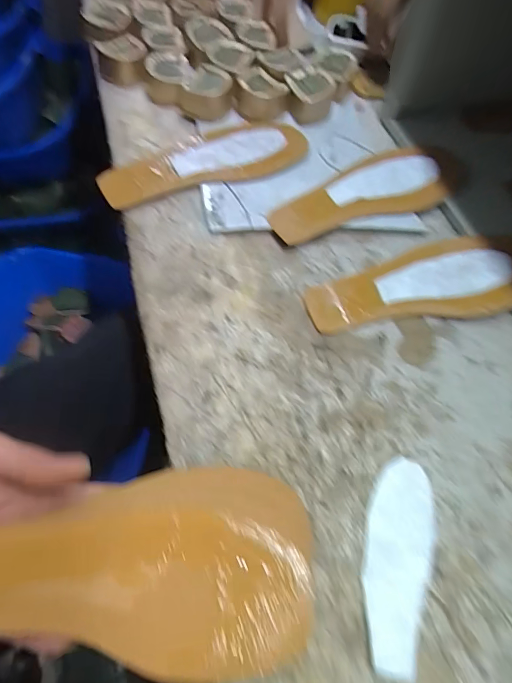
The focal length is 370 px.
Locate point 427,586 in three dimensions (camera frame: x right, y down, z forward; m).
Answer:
(0.106, 0.152, 0.231)

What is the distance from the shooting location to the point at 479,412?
0.284m

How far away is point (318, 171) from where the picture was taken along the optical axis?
0.375 m

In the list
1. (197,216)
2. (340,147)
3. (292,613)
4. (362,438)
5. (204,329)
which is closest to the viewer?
(292,613)

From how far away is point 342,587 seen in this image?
230mm

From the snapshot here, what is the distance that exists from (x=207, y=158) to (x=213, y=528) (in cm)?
32.7

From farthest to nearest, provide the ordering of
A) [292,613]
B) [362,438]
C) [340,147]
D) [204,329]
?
[340,147]
[204,329]
[362,438]
[292,613]

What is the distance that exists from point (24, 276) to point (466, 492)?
1036 millimetres

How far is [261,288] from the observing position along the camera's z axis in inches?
12.74

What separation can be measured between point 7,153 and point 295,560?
1063 millimetres

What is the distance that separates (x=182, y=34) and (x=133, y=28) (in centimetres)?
5.5

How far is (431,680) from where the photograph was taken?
213 millimetres

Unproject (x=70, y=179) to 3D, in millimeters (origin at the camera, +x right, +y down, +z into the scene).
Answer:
(-493, -429, 988)

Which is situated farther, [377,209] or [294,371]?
[377,209]

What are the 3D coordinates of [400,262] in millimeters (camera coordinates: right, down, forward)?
(129, -70, 332)

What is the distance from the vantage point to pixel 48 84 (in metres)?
1.032

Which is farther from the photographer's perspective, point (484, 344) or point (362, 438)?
point (484, 344)

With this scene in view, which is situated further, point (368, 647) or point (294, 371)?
point (294, 371)

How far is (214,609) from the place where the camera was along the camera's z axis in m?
0.205

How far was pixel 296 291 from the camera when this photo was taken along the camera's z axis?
32.2 cm

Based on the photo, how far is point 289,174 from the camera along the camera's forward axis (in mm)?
372

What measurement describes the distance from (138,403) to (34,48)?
0.923 m

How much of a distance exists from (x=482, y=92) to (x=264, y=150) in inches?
9.59
